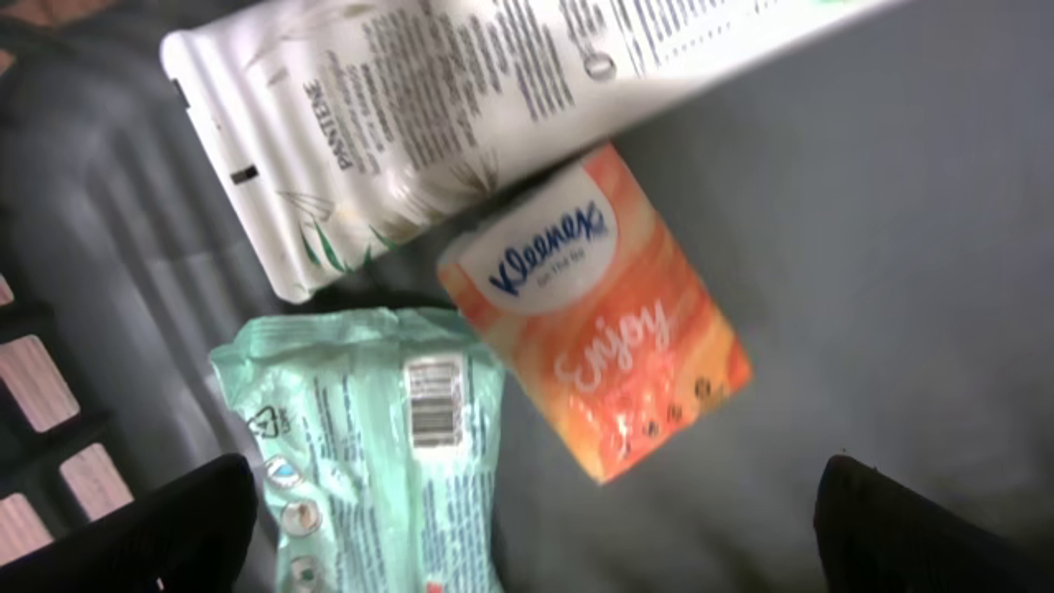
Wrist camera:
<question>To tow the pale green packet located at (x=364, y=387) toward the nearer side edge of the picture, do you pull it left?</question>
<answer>Yes.</answer>
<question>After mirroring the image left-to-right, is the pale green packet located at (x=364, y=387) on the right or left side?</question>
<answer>Right.</answer>
